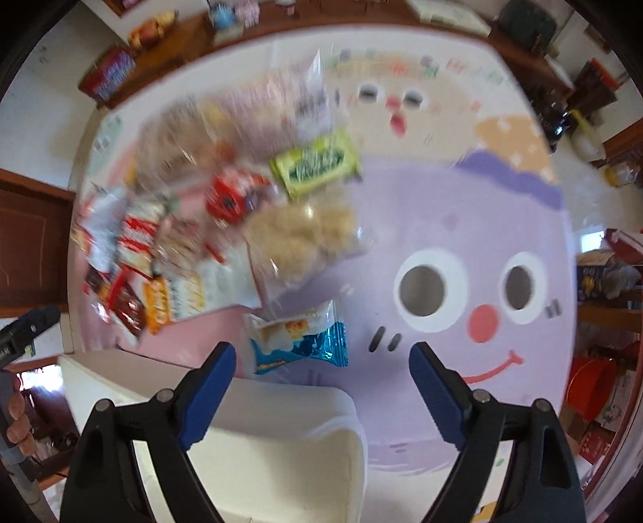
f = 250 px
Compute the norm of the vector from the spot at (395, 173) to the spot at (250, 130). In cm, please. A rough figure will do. 12 cm
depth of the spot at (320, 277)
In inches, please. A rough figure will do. 8 in
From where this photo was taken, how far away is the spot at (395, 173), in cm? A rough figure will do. 19 cm
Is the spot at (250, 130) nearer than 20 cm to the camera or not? yes
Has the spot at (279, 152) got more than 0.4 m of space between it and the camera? no
